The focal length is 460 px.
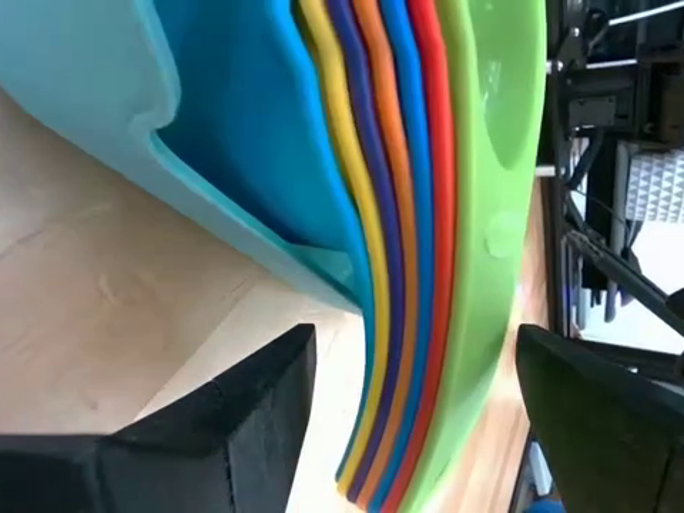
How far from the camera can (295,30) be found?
0.215ft

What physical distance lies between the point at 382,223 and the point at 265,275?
0.07m

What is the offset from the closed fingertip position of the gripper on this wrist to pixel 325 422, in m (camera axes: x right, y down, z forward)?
(-0.023, 0.044, 0.070)

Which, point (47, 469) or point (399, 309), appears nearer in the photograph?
point (47, 469)

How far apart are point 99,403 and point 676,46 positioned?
50.5 centimetres

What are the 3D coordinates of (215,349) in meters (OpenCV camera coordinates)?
(-0.034, 0.026, 0.128)

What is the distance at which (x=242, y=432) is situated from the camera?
0.06 metres

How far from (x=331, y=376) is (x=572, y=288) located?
22.14 inches

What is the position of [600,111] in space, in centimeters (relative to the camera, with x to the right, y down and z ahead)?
(25.0, -14.0, 42.9)

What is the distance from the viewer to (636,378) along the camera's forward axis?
0.07m

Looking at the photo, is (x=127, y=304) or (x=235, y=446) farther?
(x=127, y=304)

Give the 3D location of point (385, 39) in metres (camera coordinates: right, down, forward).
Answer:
(0.006, -0.032, 0.067)

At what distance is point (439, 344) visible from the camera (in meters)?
0.09

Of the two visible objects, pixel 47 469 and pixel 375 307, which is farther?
pixel 375 307

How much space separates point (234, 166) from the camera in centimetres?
9.6

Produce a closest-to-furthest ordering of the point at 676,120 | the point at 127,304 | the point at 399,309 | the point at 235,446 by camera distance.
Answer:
the point at 235,446 → the point at 399,309 → the point at 127,304 → the point at 676,120

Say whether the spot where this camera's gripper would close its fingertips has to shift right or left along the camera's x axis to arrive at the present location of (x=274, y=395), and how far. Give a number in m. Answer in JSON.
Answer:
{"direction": "left", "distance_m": 0.028}

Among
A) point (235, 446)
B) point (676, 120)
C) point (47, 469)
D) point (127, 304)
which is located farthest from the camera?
point (676, 120)

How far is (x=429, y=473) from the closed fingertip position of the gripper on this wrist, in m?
0.03

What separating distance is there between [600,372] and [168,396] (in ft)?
0.32

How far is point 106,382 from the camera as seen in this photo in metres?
0.10

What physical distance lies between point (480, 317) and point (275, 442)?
0.143ft

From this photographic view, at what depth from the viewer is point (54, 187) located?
0.299ft

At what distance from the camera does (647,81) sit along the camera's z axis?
15.65 inches

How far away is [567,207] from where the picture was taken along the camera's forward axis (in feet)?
1.70

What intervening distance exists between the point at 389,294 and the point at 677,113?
0.43 meters

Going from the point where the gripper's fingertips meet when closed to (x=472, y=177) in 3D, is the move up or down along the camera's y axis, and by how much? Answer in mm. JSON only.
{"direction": "up", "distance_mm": 33}
